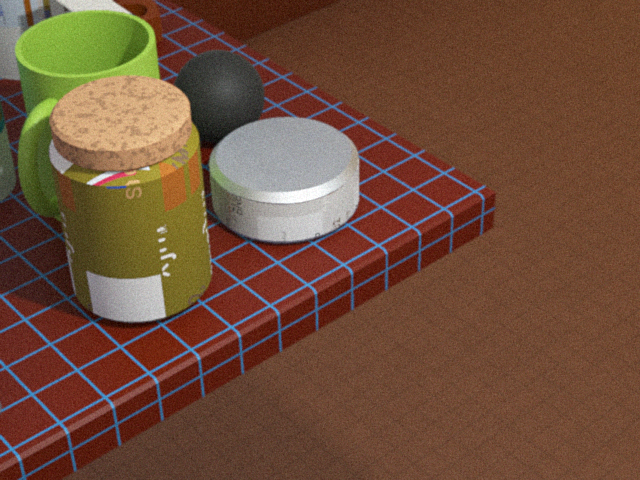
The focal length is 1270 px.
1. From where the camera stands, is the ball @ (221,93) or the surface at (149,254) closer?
The surface at (149,254)
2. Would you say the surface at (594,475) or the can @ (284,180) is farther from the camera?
The surface at (594,475)
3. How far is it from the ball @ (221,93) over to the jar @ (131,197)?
Around 167 millimetres
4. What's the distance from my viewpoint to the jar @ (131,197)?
Around 607 millimetres
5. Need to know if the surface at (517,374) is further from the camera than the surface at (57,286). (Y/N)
Y
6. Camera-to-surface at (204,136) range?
Around 775 millimetres
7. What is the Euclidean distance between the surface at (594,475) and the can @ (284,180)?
Around 876 millimetres
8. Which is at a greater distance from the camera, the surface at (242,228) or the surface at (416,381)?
The surface at (416,381)
